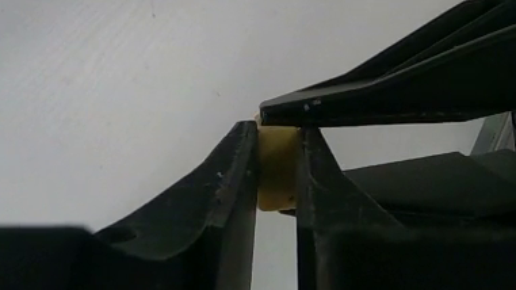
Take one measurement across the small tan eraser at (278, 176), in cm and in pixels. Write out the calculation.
Real size ≈ 2.3 cm
Edges: (278, 126), (278, 210)
Apparent size = 210 − 126 = 84 px
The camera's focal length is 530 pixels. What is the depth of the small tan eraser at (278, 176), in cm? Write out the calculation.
Distance from the camera = focal length × real size ÷ apparent size = 530 × 2.3 ÷ 84 = 14.5 cm
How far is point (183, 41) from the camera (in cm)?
36.1
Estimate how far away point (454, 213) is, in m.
0.120
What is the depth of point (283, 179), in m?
0.142
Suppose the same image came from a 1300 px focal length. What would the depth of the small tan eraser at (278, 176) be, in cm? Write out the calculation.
Distance from the camera = focal length × real size ÷ apparent size = 1300 × 2.3 ÷ 84 = 35.6 cm
